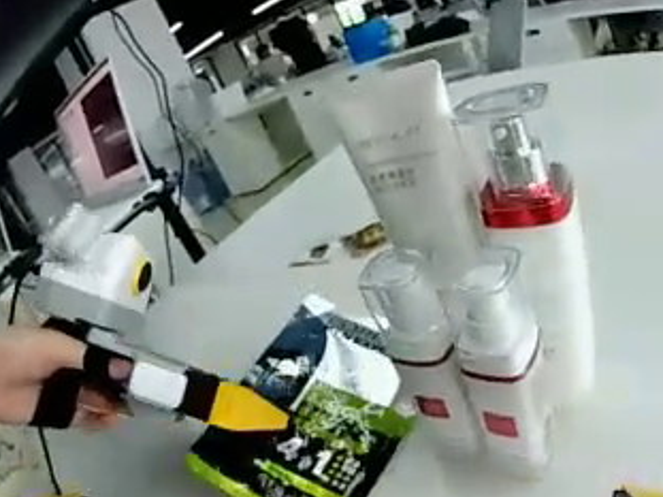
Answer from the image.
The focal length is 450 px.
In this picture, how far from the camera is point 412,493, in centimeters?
21.1 centimeters

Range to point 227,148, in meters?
3.684 meters

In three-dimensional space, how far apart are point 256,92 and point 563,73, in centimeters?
349.4 centimeters

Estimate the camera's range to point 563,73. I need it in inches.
32.1 inches

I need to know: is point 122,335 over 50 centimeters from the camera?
no

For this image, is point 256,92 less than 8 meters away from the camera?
yes

